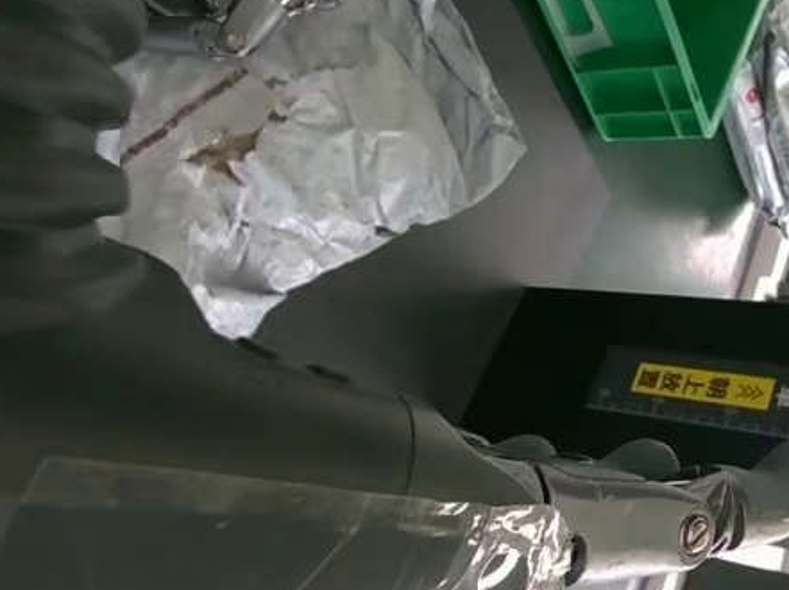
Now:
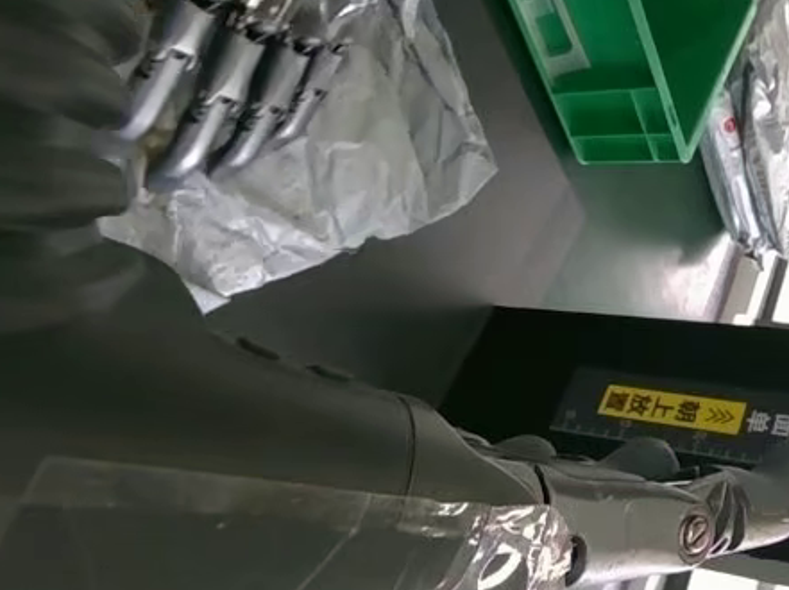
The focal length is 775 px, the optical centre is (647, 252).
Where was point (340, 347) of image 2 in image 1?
[382, 334]
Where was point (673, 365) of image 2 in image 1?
[701, 342]
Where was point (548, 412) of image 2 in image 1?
[582, 391]
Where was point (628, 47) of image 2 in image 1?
[649, 25]
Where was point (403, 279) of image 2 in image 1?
[438, 265]
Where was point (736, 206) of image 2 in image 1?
[759, 176]
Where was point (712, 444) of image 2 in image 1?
[743, 419]
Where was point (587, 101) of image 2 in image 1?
[610, 79]
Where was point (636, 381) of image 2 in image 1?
[666, 359]
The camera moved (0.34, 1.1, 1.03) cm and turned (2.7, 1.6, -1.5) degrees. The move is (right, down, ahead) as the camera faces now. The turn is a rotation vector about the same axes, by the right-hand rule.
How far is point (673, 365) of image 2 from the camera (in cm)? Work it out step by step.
In image 1: (701, 342)
Lens distortion: small
With the camera's turn undone = (701, 342) rotated by (-2.7, -1.6, 1.5) degrees = (677, 380)
Disparity in y = 380 - 365 = 15 px
Pixels from centre = 380 - 252 = 128 px
Depth = (focal length · move down - pixels from centre · move ahead) / disparity = (775 · 1.1 - 128 · 1.03) / 15 = (852.5 - 131.84) / 15 = 720.66 / 15 = 48.0 cm
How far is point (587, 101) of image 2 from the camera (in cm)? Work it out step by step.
In image 1: (610, 79)
Lens distortion: small
With the camera's turn undone = (610, 79) rotated by (-2.7, -1.6, 1.5) degrees = (593, 116)
Disparity in y = 116 - 101 = 15 px
Pixels from centre = 116 - 252 = -136 px
Depth = (focal length · move down - pixels from centre · move ahead) / disparity = (775 · 1.1 - (-136) · 1.03) / 15 = (852.5 - (-140.08)) / 15 = 992.58 / 15 = 66.2 cm
